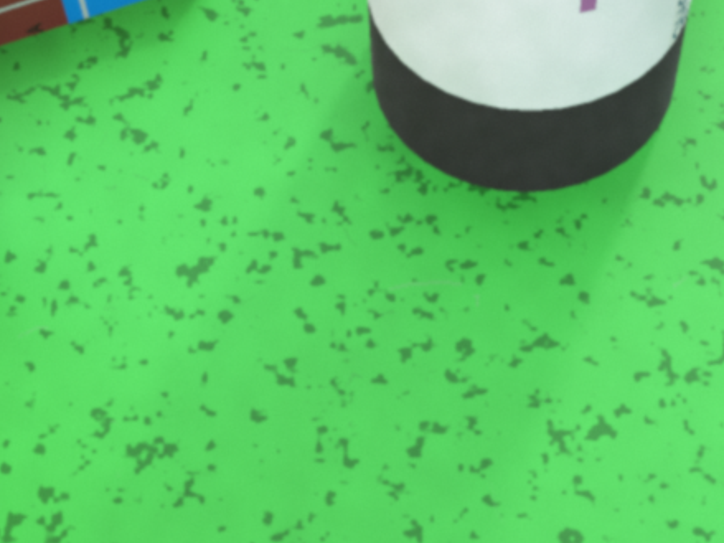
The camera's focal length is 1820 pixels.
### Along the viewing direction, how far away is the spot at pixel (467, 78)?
46.7 cm

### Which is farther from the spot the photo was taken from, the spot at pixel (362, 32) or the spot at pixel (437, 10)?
The spot at pixel (362, 32)

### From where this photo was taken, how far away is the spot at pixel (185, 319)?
49.2 cm

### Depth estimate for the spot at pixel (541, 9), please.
43.6 cm

